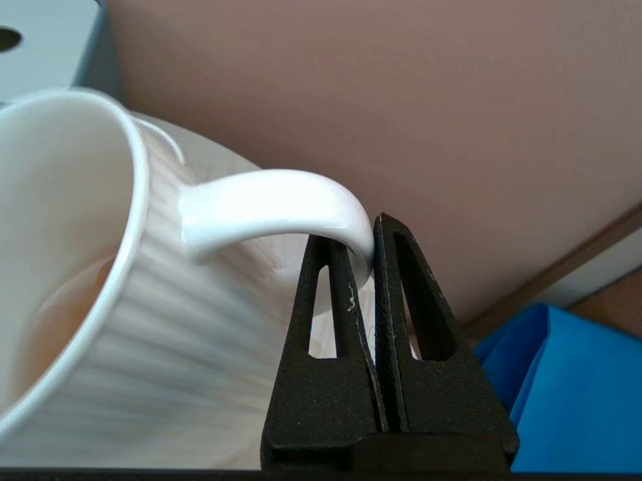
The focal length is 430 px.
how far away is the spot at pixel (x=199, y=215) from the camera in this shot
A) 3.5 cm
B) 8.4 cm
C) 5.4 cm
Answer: B
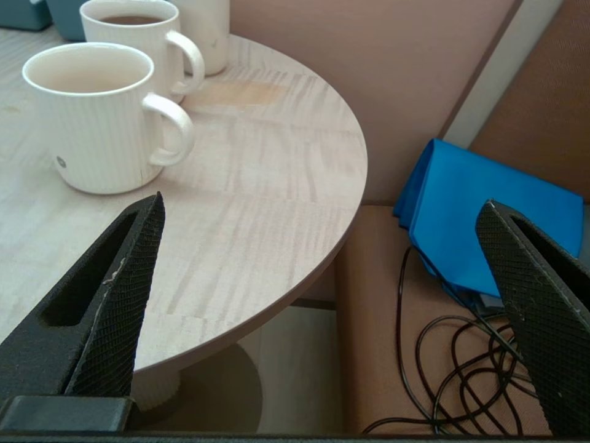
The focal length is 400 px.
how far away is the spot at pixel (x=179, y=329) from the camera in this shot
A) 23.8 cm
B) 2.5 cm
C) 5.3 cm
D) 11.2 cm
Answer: A
